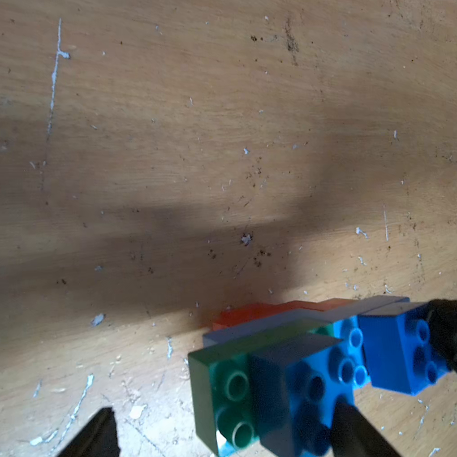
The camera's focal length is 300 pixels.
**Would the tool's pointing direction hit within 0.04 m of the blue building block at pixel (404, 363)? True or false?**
False

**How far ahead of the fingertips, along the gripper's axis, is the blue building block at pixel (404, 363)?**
3.0 cm from the fingertips.

